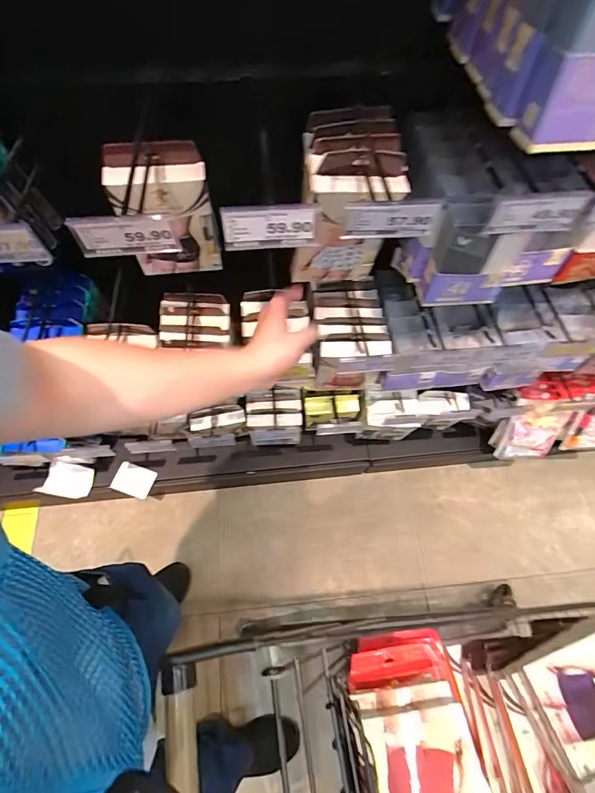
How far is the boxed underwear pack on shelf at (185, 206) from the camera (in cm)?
61.9
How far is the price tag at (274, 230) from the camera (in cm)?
42.8
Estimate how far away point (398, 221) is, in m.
0.442
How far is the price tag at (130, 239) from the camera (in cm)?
42.0
